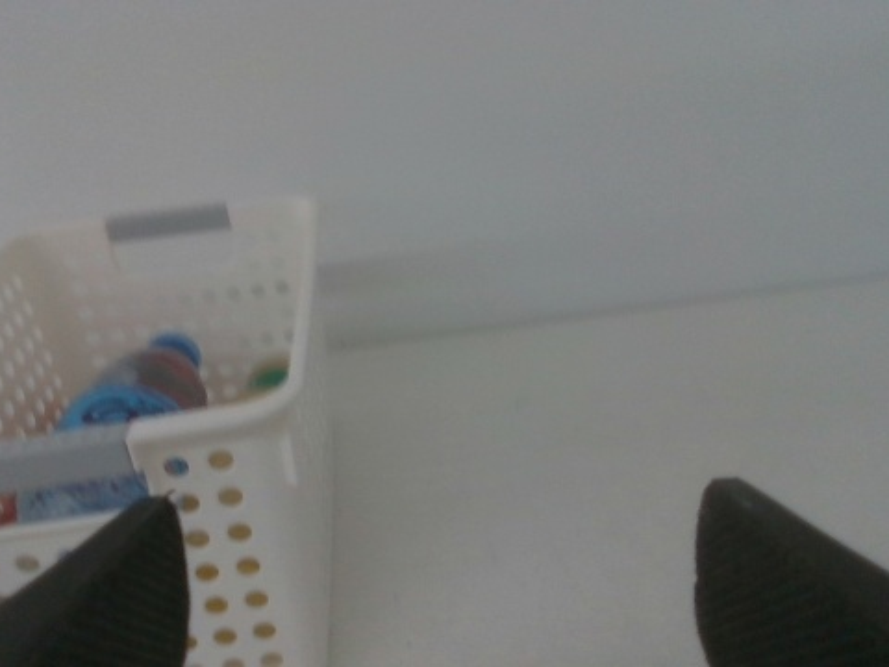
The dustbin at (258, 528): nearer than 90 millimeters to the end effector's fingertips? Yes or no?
No
